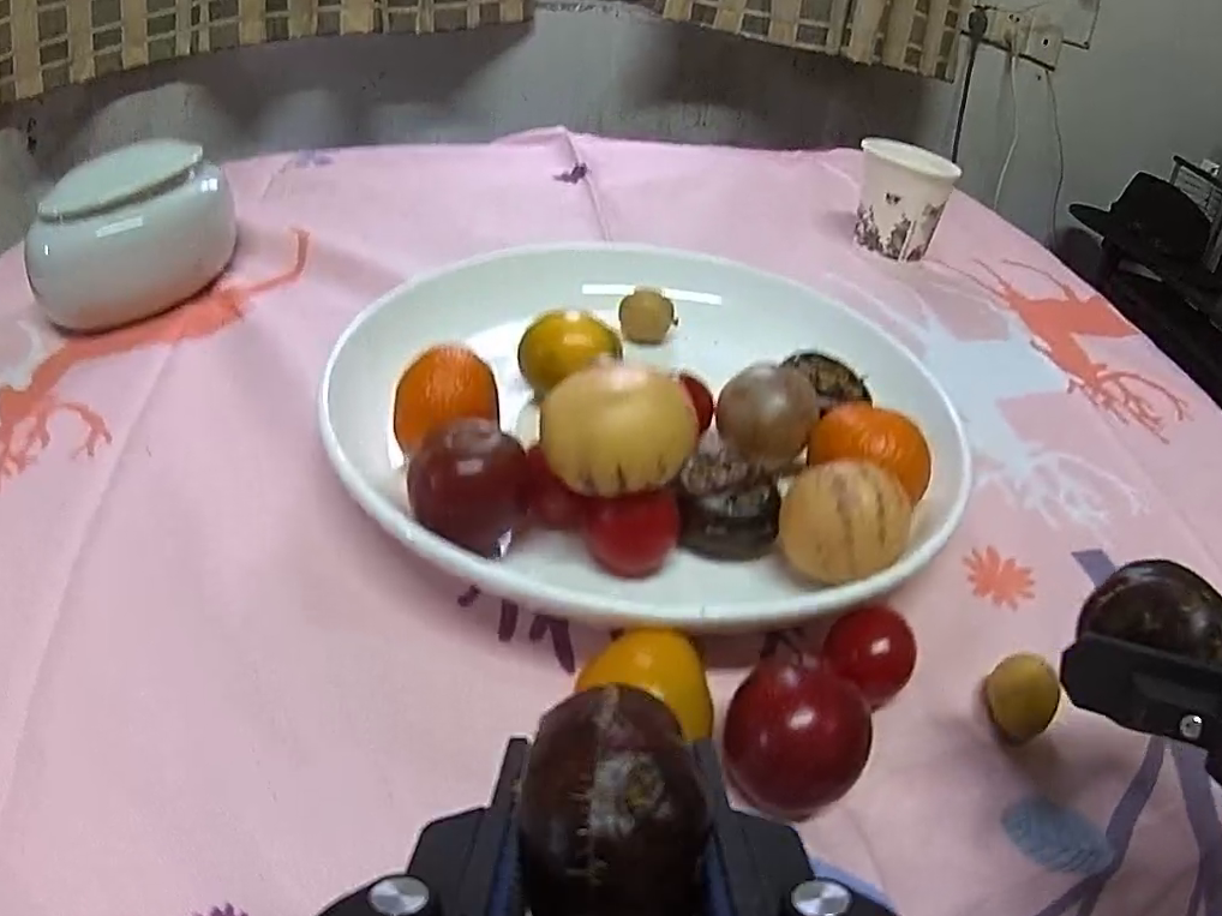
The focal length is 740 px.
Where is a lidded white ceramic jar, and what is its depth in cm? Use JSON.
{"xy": [133, 234], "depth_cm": 30.7}
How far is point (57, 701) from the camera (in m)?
0.183
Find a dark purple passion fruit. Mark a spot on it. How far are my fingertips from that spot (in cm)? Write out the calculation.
Where the fingertips would meet: at (605, 763), depth ≈ 13.1 cm
Dark purple passion fruit: at (616, 824), depth ≈ 9.2 cm
Forward = object depth − fingertip depth = 9.2 − 13.1 = -3.9 cm
Right of the fingertips ≈ 0.2 cm
Down from the fingertips ≈ -0.2 cm
Distance = √(forward² + right² + down²) = √((-3.9)² + 0.2² + (-0.2)²) = 3.9 cm
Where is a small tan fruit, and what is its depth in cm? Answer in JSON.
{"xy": [1022, 694], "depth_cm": 20.4}
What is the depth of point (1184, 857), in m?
0.181
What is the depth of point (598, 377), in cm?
20.3
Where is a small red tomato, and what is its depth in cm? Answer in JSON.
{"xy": [872, 654], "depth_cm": 20.6}
